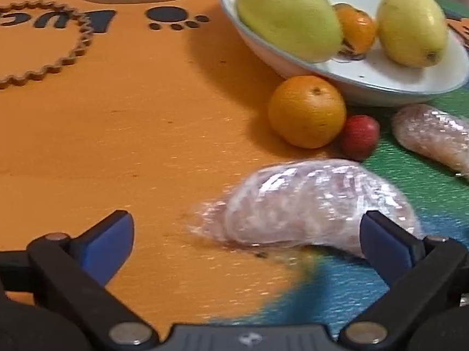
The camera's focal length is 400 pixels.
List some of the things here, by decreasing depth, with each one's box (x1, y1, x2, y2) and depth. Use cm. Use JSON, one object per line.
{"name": "orange tangerine", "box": [333, 3, 377, 58], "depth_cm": 29.7}
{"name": "small red fruit", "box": [340, 115, 380, 162], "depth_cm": 22.0}
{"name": "orange tangerine", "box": [267, 76, 346, 149], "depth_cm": 21.2}
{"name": "plastic wrapped food", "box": [190, 159, 422, 256], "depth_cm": 17.2}

